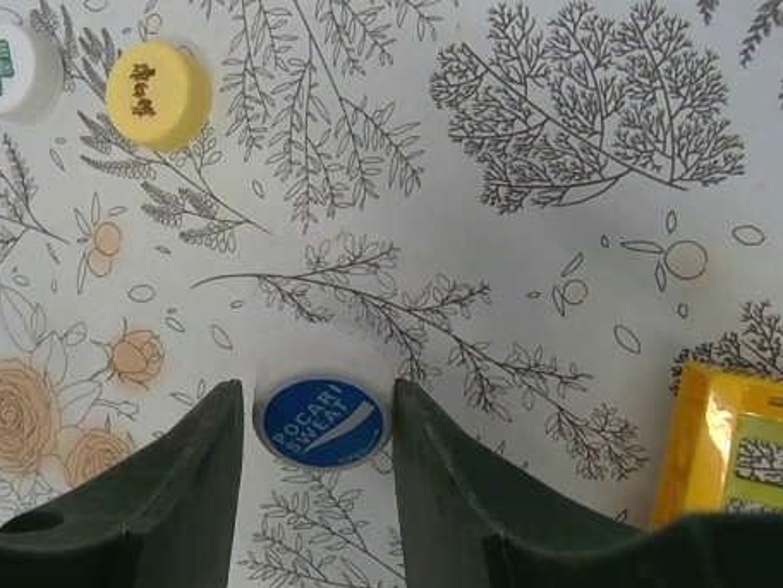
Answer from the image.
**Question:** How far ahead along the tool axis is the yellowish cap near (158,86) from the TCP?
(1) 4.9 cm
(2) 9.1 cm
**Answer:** 2

